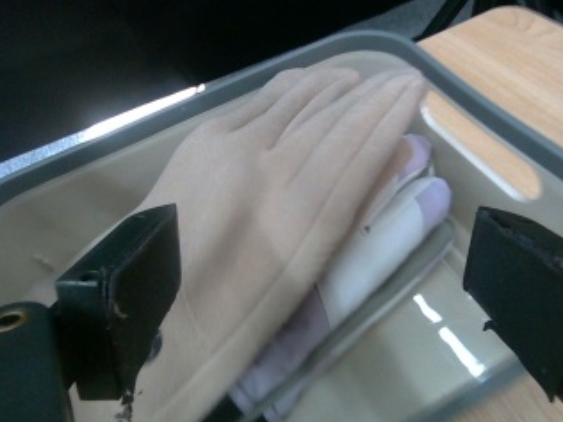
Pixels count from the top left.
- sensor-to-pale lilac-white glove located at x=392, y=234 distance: 0.182 m
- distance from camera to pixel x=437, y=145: 0.226 m
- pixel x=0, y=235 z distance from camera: 0.213 m
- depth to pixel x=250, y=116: 0.183 m
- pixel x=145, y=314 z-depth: 0.076 m
